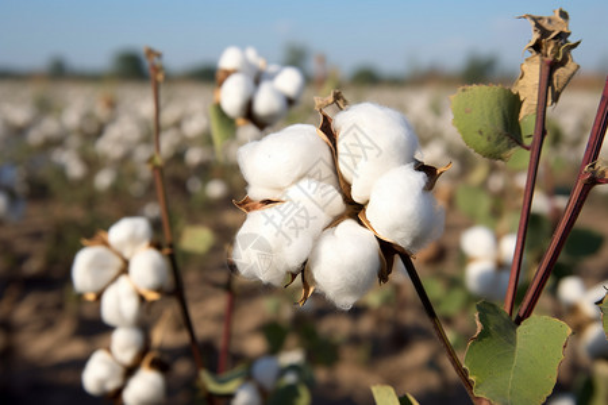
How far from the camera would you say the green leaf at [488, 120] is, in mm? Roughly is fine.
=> 266 millimetres.
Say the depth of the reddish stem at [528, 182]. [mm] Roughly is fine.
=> 247 millimetres.
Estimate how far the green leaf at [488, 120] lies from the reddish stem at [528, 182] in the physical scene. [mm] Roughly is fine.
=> 32 millimetres.
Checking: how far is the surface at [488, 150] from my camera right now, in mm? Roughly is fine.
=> 270 millimetres.
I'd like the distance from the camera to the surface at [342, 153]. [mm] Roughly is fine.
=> 240 millimetres.
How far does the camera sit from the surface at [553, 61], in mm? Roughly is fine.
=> 244 millimetres.
